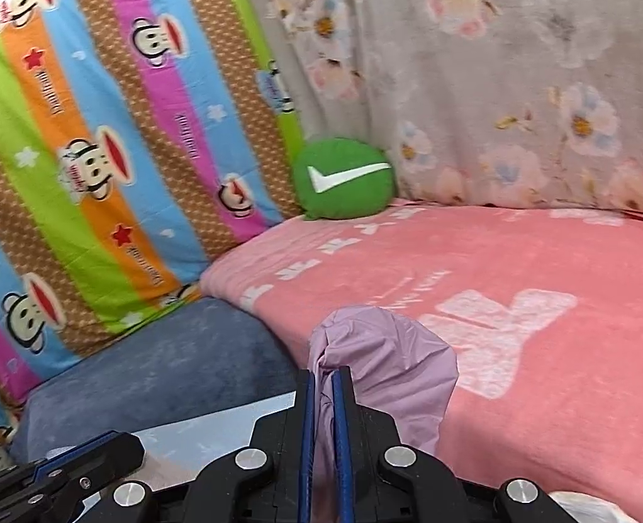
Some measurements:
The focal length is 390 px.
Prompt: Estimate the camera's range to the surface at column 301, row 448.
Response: 0.083 m

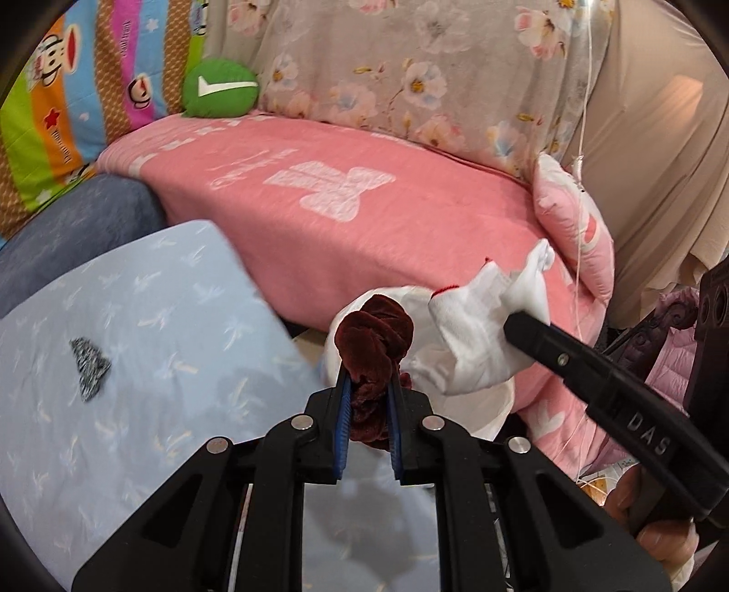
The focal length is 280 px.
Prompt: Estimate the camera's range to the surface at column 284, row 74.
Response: 0.821 m

